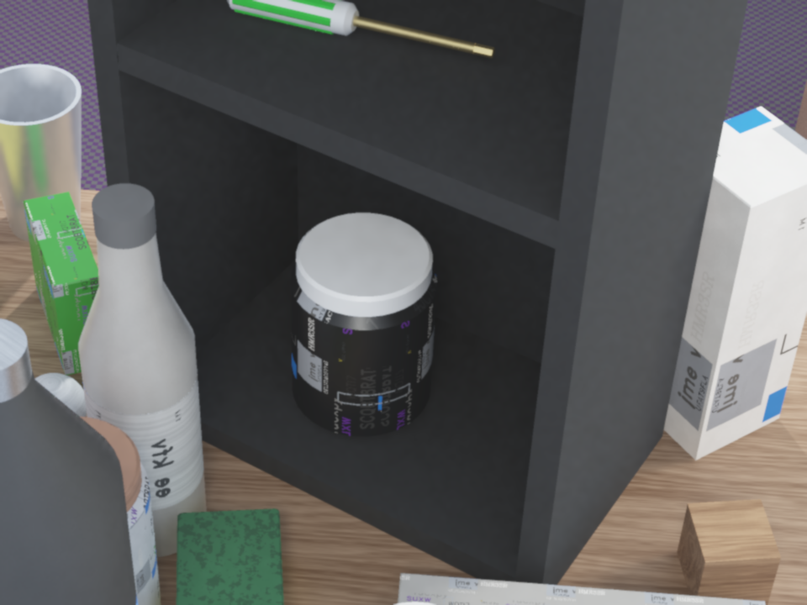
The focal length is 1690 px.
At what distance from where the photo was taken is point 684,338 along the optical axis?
3.216 feet

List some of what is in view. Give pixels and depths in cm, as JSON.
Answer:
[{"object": "bottle", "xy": [144, 359], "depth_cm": 85.2}, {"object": "box", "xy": [61, 271], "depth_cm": 101.3}]

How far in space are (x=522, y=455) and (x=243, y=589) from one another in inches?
7.76

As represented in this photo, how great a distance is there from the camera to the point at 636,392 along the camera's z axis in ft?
3.06

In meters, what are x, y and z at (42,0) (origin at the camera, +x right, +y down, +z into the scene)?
(-0.603, -0.505, 2.818)

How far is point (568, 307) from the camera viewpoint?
78.3 cm

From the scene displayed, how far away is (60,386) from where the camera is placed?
99.1 cm

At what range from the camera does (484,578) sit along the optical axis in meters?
0.94

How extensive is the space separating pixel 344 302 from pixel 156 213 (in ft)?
0.39

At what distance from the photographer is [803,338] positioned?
110.1cm

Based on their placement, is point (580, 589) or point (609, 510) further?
point (609, 510)

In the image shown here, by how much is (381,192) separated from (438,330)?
9.8cm

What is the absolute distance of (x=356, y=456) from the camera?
3.242 feet

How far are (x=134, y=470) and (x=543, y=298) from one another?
0.971ft

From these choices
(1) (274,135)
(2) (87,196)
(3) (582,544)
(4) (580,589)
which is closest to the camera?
(4) (580,589)

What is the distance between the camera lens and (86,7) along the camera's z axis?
280.5 cm

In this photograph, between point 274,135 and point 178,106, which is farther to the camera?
point 274,135

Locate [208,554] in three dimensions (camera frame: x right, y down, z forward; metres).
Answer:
(-0.104, 0.135, 0.904)
